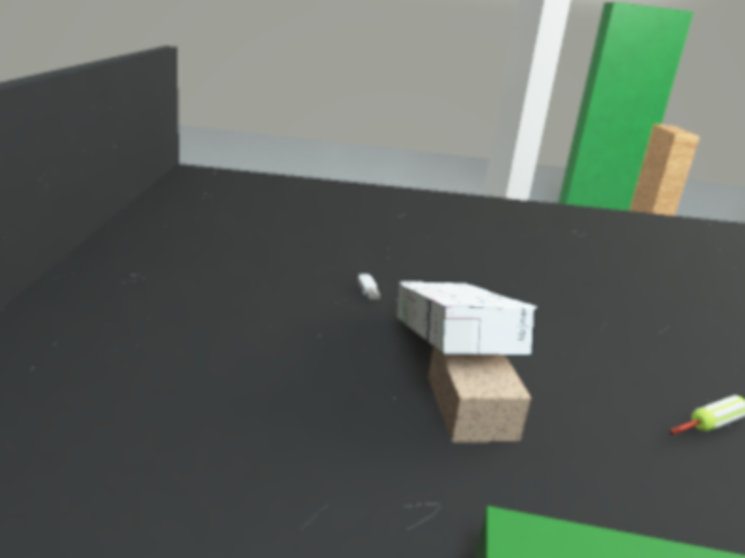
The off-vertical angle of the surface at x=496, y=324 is 21 deg.
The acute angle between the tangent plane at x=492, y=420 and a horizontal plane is 90 deg.
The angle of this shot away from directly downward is 65 deg.
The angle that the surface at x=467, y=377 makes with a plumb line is 90 deg.
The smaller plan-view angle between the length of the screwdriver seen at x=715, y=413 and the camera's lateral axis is 28 deg.
